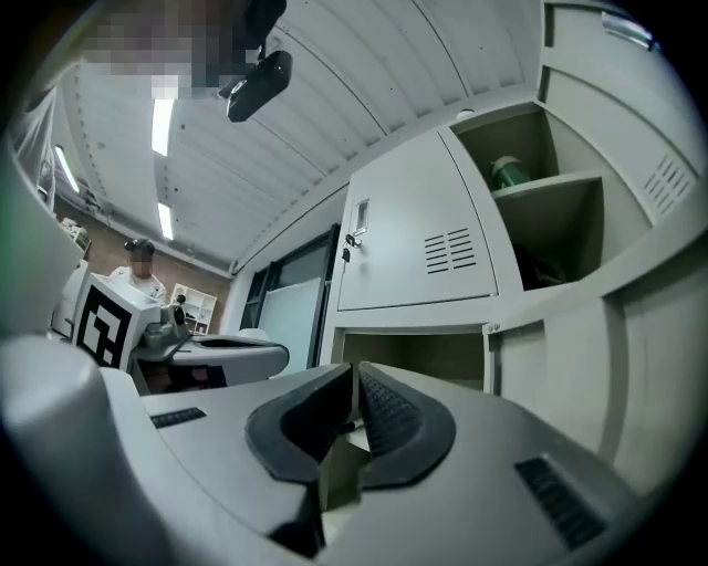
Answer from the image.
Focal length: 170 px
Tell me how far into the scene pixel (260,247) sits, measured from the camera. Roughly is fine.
roughly 261 cm
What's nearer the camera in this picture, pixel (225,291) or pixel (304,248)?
pixel (304,248)
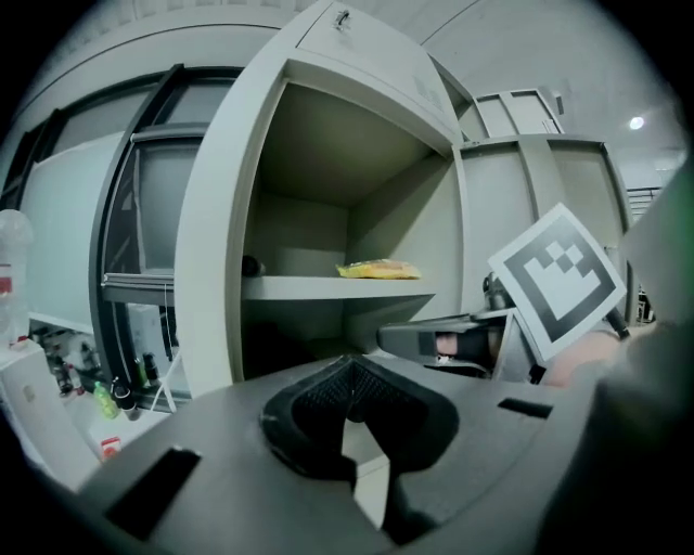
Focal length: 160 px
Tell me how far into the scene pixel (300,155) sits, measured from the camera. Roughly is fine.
roughly 27 cm
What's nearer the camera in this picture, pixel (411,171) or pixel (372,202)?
pixel (411,171)
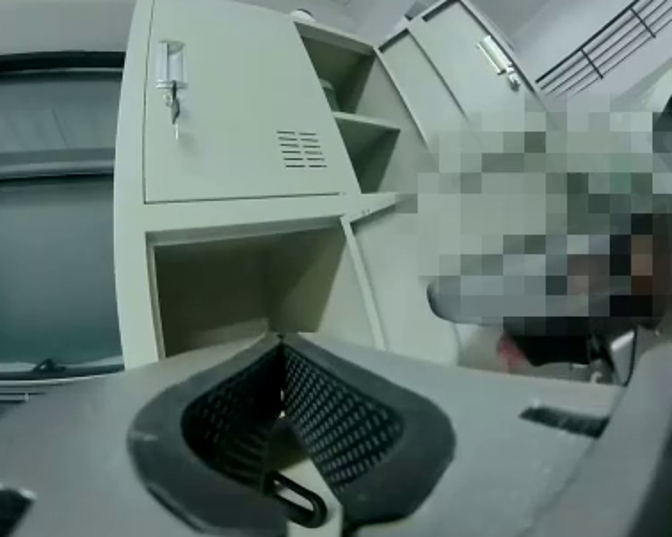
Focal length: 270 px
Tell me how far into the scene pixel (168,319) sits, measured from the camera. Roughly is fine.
roughly 55 cm
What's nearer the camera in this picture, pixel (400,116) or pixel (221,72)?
pixel (221,72)
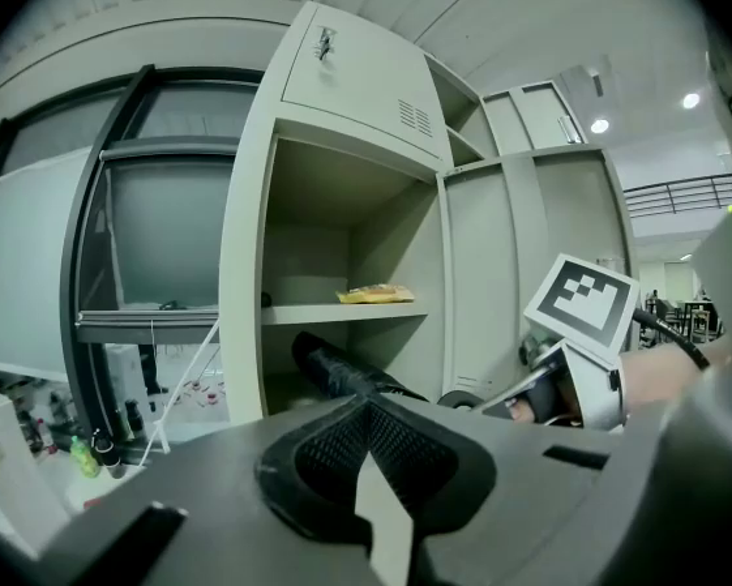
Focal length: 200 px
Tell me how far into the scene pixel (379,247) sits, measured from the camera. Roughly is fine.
roughly 48 cm
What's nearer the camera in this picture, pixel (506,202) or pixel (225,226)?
pixel (225,226)
